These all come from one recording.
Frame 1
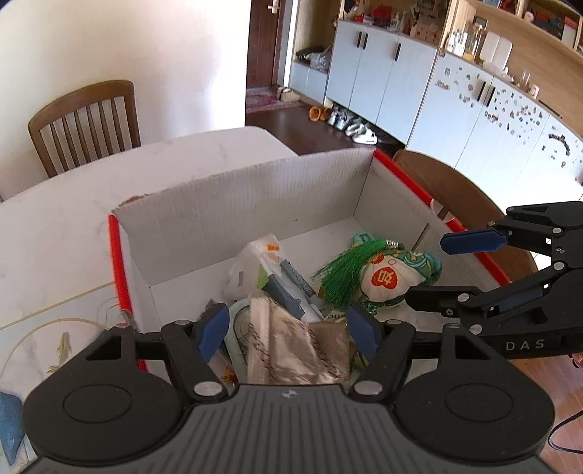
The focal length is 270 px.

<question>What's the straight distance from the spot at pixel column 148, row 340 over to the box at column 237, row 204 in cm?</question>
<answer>About 18.7 centimetres apart.</answer>
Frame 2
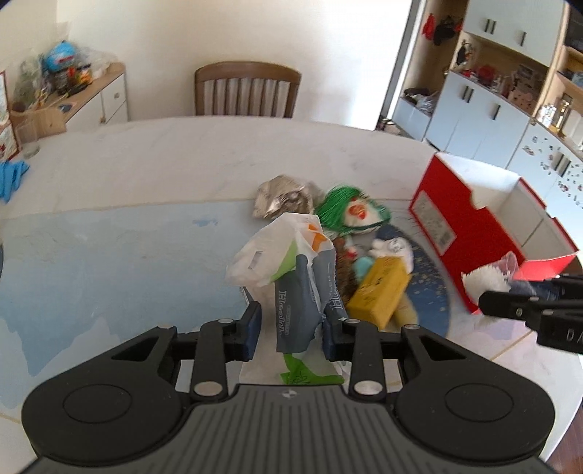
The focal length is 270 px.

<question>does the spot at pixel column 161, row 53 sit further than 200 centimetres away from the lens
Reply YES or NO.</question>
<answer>NO</answer>
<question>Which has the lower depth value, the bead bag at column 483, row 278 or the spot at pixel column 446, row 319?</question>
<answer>The bead bag at column 483, row 278, it seems.</answer>
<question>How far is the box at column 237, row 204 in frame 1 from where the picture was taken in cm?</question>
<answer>It's roughly 25.9 centimetres from the lens.</answer>
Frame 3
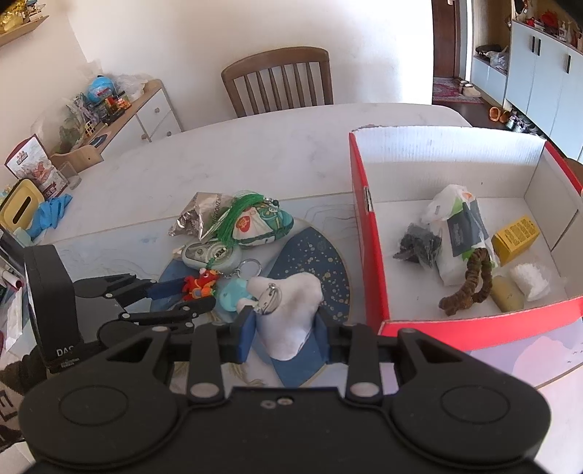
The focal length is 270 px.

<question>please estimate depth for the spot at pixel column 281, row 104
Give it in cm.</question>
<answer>It's roughly 111.3 centimetres from the lens.</answer>
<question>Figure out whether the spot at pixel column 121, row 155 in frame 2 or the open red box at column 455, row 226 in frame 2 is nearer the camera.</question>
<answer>That would be the open red box at column 455, row 226 in frame 2.</answer>
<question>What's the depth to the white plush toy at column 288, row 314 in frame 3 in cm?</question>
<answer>Roughly 13.5 centimetres.</answer>
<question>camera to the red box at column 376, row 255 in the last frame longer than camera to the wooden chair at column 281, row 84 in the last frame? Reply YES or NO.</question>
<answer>NO</answer>
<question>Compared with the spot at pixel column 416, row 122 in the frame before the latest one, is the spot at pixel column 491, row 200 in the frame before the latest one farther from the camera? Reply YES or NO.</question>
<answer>NO</answer>
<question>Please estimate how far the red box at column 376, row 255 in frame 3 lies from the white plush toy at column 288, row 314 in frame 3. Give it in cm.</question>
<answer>It's about 7.4 centimetres.</answer>
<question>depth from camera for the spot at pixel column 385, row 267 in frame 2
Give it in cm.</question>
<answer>About 26.1 centimetres from the camera.</answer>
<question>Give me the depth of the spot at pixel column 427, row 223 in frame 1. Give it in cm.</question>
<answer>About 25.0 centimetres from the camera.</answer>
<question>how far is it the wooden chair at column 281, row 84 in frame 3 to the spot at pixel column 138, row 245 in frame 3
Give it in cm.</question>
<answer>I'd say 98.7 centimetres.</answer>
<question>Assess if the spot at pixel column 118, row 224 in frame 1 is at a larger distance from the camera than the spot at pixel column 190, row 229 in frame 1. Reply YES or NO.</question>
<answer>NO</answer>
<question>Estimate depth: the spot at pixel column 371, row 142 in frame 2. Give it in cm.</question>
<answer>That's 57.8 centimetres.</answer>
